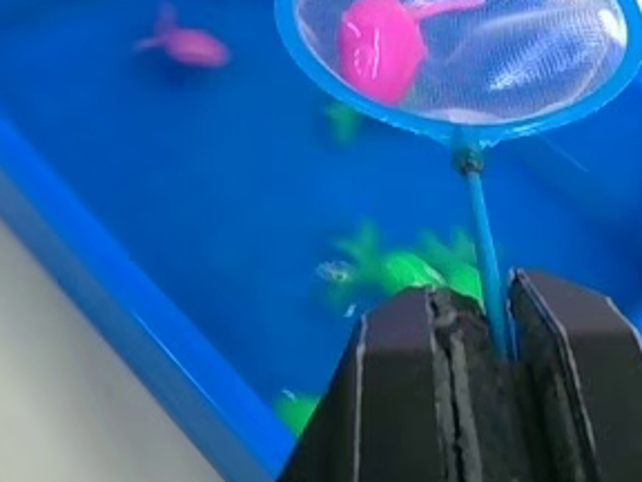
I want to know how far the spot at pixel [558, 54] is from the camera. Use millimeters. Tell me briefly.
About 166 mm from the camera.
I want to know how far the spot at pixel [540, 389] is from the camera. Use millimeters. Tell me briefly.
About 71 mm from the camera.
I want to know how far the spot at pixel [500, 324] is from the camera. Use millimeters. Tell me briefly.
About 87 mm from the camera.
